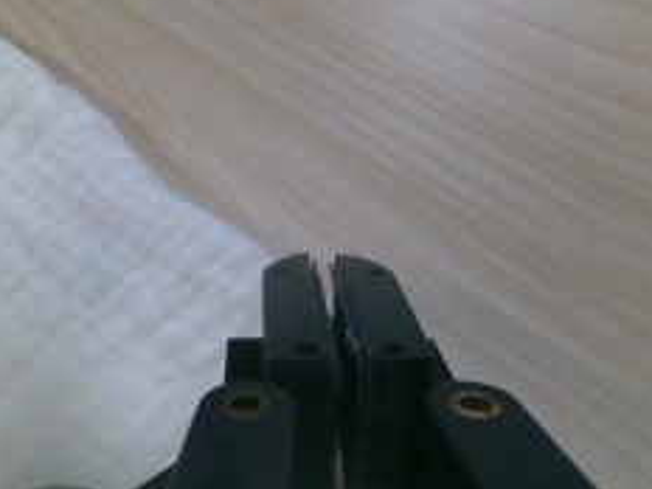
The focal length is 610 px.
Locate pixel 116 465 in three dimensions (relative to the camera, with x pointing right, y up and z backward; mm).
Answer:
(-33, -35, -92)

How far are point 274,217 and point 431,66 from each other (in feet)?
0.20

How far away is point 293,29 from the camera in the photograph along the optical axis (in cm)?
17.8

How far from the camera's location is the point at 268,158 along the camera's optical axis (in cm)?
15.1

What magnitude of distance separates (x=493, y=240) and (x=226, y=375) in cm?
7.4

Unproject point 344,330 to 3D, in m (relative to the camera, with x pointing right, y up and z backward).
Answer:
(0.002, -0.012, -0.086)

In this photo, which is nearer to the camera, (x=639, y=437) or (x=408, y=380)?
(x=408, y=380)

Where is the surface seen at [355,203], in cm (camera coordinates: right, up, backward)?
(0.6, 0.9, -14.1)

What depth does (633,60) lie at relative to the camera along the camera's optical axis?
0.16 meters

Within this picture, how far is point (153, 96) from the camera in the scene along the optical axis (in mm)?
169

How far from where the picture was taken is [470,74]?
16.1cm

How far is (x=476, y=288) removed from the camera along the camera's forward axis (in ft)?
0.41

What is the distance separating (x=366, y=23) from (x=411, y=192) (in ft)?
0.20

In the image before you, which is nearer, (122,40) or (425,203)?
(425,203)

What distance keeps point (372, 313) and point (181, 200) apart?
0.08m

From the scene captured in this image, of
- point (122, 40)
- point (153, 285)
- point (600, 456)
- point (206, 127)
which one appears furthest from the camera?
point (122, 40)

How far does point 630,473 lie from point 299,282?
0.07 meters

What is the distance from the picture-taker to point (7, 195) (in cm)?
15.2

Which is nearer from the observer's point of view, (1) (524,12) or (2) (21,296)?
(2) (21,296)

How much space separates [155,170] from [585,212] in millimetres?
100

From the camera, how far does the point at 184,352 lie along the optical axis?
0.11 metres

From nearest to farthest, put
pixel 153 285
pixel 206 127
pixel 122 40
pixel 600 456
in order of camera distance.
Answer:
pixel 600 456 < pixel 153 285 < pixel 206 127 < pixel 122 40

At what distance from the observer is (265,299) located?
8.7 cm
